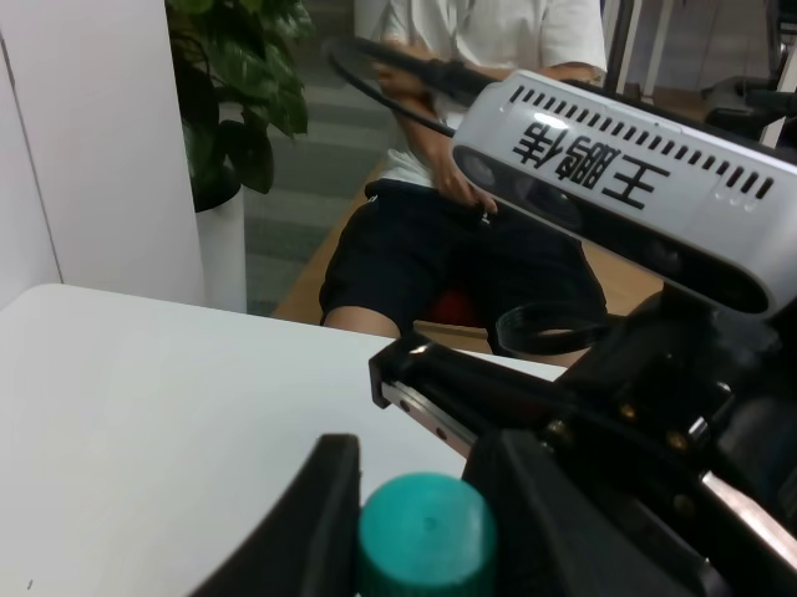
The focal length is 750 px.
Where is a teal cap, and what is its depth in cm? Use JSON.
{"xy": [427, 525], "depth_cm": 10.9}
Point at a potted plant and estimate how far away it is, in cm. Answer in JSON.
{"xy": [231, 44], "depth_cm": 123.8}
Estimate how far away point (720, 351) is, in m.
0.200
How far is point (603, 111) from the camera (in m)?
0.190
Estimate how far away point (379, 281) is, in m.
1.072
